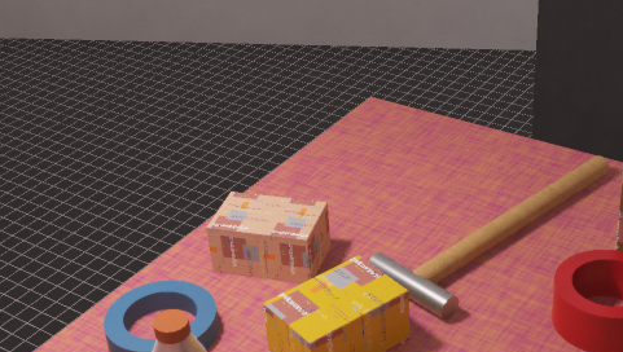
camera depth of the spot at (332,293): 100.5 centimetres
the spot at (284,155) z-depth: 281.6 centimetres
true distance the spot at (179,140) to the spot at (395,105): 155.5 centimetres
